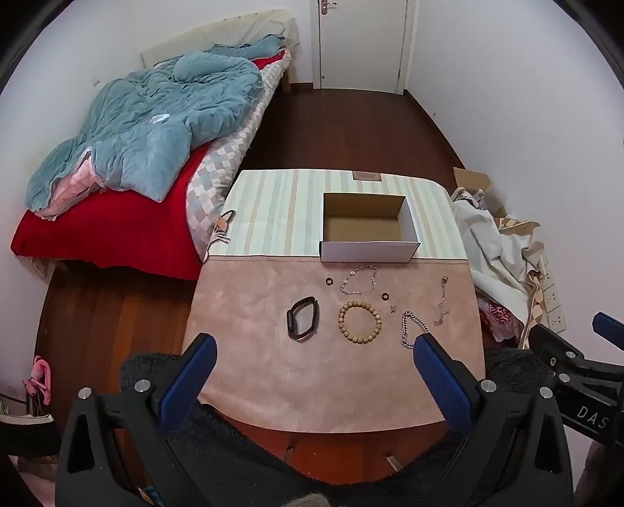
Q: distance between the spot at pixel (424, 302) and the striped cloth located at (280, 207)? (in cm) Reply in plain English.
The spot at pixel (424, 302) and the striped cloth located at (280, 207) sit about 37.4 centimeters from each other.

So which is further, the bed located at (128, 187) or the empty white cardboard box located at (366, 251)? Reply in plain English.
Seen from the camera, of the bed located at (128, 187) and the empty white cardboard box located at (366, 251) the further one is the bed.

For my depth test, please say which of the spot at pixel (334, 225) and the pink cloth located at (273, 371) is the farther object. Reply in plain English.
Between the spot at pixel (334, 225) and the pink cloth located at (273, 371), the greater distance from the camera belongs to the spot at pixel (334, 225).

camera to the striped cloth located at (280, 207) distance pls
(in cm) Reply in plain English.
The striped cloth located at (280, 207) lies at roughly 54.1 centimeters from the camera.

